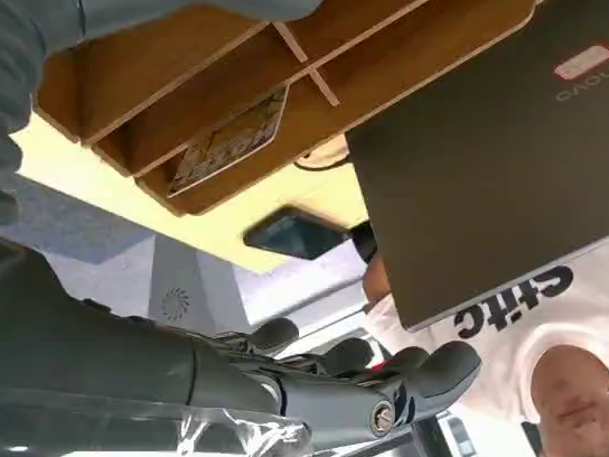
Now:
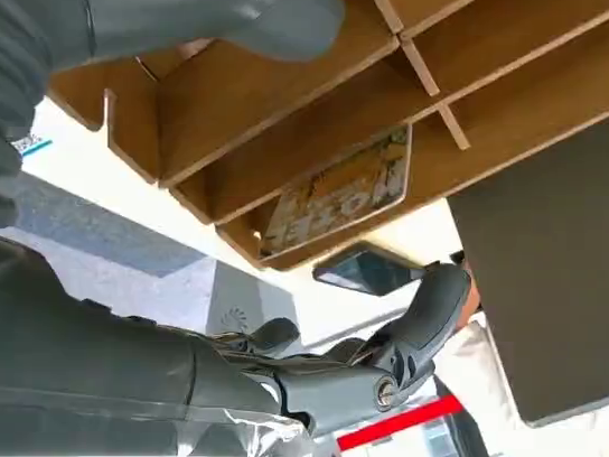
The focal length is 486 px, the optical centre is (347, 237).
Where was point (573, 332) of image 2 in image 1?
[442, 256]
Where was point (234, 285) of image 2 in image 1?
[174, 264]
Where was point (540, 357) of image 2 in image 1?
[416, 278]
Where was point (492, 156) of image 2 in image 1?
[361, 109]
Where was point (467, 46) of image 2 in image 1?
[328, 22]
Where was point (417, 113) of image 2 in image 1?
[292, 76]
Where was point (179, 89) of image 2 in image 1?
[94, 60]
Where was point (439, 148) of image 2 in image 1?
[320, 106]
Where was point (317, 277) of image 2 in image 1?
[247, 242]
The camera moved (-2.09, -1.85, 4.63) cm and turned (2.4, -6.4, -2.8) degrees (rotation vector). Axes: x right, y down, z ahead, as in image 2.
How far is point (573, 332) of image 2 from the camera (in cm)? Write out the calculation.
Match in image 1: (442, 256)
Lens distortion: small
Without the rotation = (442, 256) rotated by (-2.4, 6.4, 2.8) degrees = (499, 283)
Disparity in x = 499 − 573 = -74 px
Pixels from centre = 499 − 347 = 152 px
Depth = (focal length × move right − pixels from centre × move ahead) / disparity = (486 × (-2.09) − 152 × 4.63) / (-74) = (-1015.74 − 703.76) / (-74) = -1719.5 / (-74) = 23.2 cm
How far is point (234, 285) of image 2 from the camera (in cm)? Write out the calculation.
Match in image 1: (174, 264)
Lens distortion: small
Without the rotation = (174, 264) rotated by (-2.4, 6.4, 2.8) degrees = (231, 276)
Disparity in y = 276 − 285 = -9 px, too small to triangulate
Estimated depth ≈ 133.2 cm
